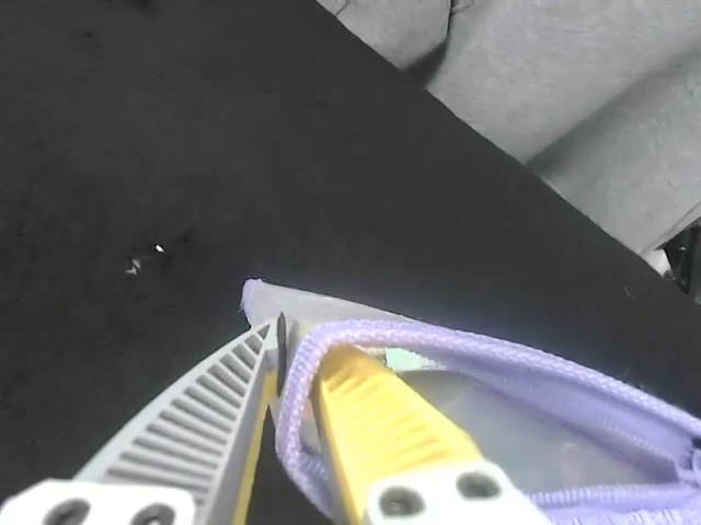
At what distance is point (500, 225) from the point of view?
358 mm

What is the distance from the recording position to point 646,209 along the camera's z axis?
506 millimetres

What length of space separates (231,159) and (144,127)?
0.055m

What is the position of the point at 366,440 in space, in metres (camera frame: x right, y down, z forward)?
(0.005, 0.035, 0.093)

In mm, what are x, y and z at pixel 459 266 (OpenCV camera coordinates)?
(82, 7, 336)

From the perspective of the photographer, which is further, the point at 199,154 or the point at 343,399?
the point at 199,154

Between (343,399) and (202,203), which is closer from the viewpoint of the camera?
(343,399)

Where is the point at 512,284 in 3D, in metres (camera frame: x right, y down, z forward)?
(0.120, 0.020, 0.343)

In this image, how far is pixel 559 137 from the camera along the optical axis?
0.463 metres

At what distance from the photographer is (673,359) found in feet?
1.182

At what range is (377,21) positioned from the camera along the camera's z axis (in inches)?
15.43

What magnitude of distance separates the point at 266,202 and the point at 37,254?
0.415 ft

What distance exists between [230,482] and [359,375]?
0.036 m

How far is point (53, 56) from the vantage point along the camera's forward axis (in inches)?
11.96

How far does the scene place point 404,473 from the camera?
0.084 meters

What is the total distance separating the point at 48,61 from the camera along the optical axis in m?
0.302

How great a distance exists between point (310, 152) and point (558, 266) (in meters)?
0.195

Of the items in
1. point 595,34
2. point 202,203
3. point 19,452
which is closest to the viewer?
point 19,452

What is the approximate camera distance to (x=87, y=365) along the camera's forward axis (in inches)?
9.77

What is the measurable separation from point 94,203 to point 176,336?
8.8cm

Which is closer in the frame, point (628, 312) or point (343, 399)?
point (343, 399)

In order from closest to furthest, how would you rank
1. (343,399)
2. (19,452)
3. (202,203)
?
(343,399) < (19,452) < (202,203)

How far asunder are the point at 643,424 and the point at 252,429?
0.379 feet
